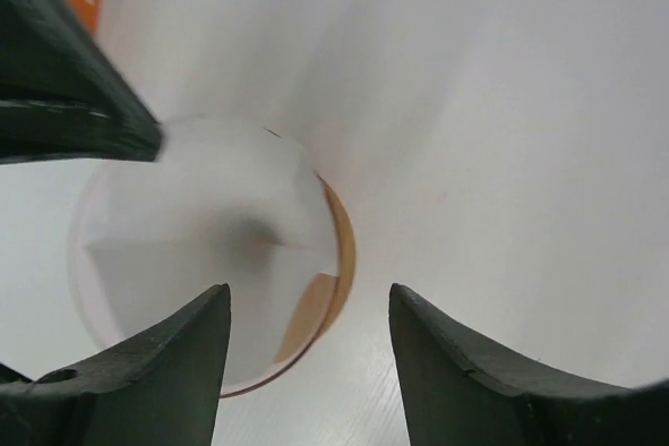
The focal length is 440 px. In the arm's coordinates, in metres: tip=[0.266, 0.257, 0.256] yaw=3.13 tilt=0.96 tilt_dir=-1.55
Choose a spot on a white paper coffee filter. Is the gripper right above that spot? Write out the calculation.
White paper coffee filter: pixel (230, 208)
Spot straight below the gripper: (315, 291)
Error right in the image ≈ -0.042 m
Error up in the image ≈ 0.040 m
Image right, in the arm's axes = (cos(yaw), sin(yaw)) = (cos(3.13), sin(3.13)) = (-1.000, 0.012)
Image up, in the arm's axes = (-sin(yaw), cos(yaw)) = (-0.012, -1.000)
Move = error right × image right + error up × image up = -0.042 × (-1.000, 0.012) + 0.040 × (-0.012, -1.000) = (0.042, -0.041) m
Goal = tip + move = (0.266, 0.257) + (0.042, -0.041) = (0.308, 0.216) m
Distance to move = √(0.042² + (-0.041)²) = 0.059 m
Lined up (within 0.02 m)? 0.059 ≥ 0.02, so no
